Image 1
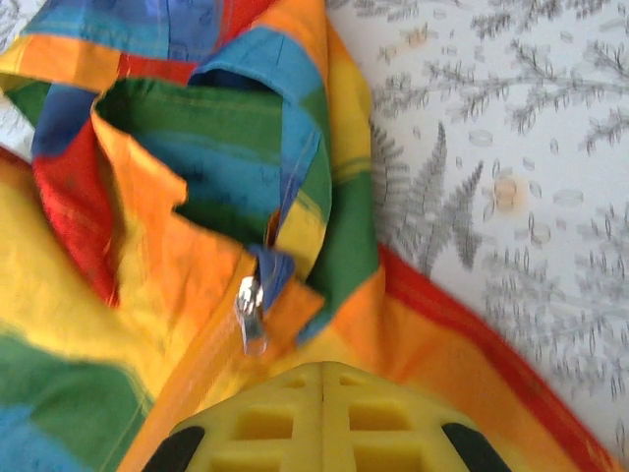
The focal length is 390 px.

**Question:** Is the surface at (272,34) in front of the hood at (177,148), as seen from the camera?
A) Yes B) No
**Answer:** A) Yes

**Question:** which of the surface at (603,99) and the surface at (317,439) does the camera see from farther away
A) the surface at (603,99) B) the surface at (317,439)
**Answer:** A) the surface at (603,99)

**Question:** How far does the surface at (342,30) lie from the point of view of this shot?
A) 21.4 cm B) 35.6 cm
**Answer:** A) 21.4 cm

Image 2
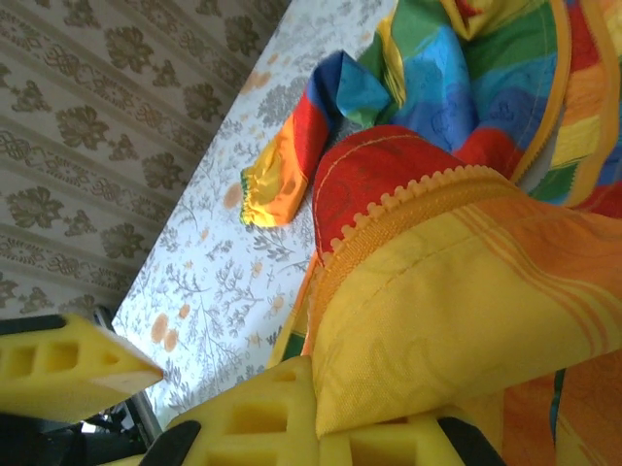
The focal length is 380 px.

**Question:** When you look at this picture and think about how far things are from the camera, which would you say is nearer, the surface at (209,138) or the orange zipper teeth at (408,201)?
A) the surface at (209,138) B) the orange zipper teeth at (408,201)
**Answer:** B) the orange zipper teeth at (408,201)

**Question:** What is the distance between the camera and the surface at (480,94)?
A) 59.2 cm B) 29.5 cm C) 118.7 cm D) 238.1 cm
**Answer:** B) 29.5 cm

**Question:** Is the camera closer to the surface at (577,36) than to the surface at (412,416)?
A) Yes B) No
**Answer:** B) No

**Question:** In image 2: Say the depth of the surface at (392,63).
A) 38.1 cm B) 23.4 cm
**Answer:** A) 38.1 cm

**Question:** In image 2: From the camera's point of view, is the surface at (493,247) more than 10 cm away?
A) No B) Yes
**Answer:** A) No

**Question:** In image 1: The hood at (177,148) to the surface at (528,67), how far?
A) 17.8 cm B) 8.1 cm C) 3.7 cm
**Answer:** A) 17.8 cm

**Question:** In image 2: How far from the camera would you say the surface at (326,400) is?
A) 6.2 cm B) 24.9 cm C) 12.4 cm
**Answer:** A) 6.2 cm

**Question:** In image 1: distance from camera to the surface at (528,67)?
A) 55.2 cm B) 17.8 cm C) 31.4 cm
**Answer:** B) 17.8 cm

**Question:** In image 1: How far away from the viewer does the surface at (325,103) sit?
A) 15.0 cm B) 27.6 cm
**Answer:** A) 15.0 cm

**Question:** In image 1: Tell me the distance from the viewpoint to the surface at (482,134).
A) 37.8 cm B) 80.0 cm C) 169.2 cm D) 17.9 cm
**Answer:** D) 17.9 cm

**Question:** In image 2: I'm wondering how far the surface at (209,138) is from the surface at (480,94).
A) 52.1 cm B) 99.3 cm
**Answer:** A) 52.1 cm

